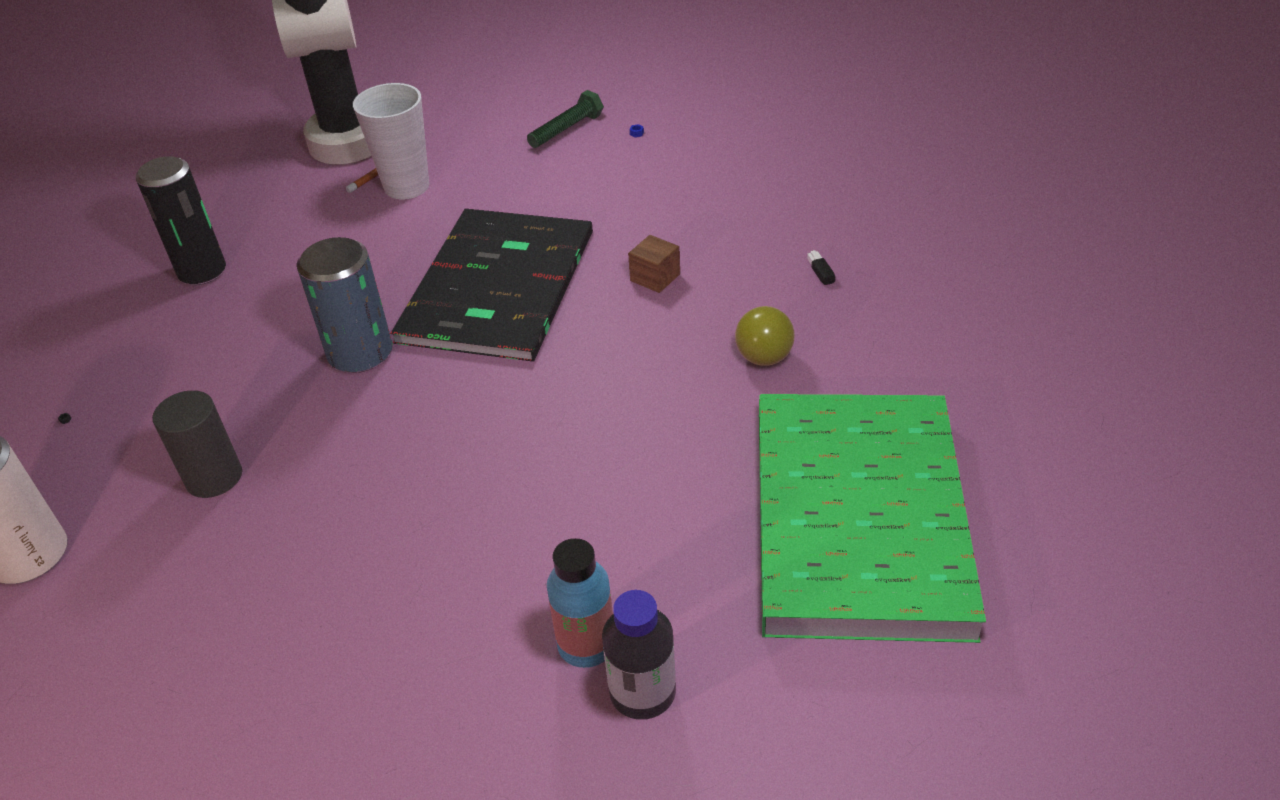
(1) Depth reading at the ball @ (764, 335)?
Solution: 1.056 m
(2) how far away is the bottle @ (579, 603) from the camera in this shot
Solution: 0.810 m
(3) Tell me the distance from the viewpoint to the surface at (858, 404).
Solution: 1.012 m
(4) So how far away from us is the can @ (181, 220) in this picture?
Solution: 1.172 m
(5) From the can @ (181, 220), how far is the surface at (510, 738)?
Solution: 0.672 m
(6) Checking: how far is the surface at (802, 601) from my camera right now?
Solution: 0.864 m
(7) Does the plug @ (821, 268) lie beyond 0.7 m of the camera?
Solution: yes
